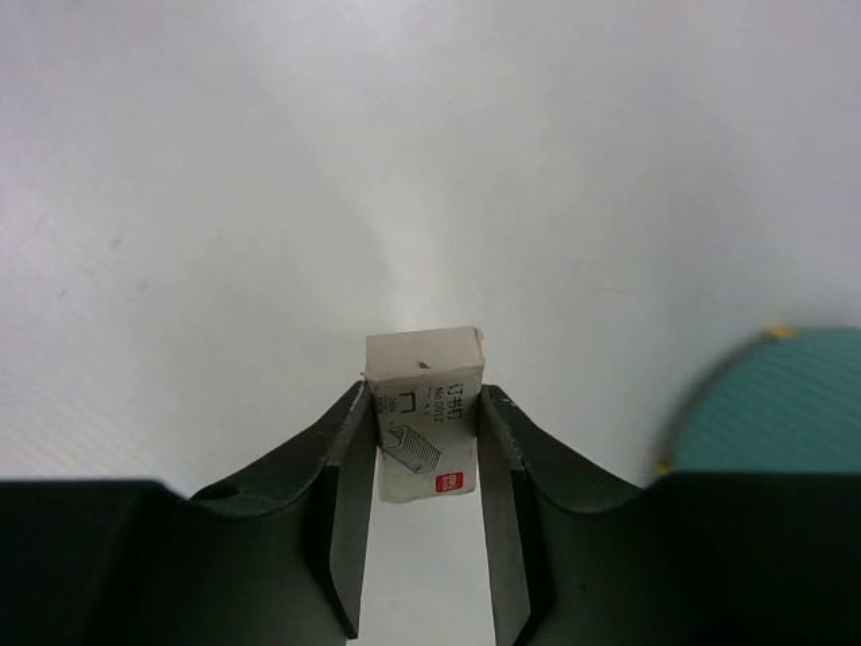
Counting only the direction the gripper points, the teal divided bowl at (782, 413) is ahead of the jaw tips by 2.8 centimetres.
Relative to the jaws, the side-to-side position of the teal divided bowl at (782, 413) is 14.1 centimetres to the right.
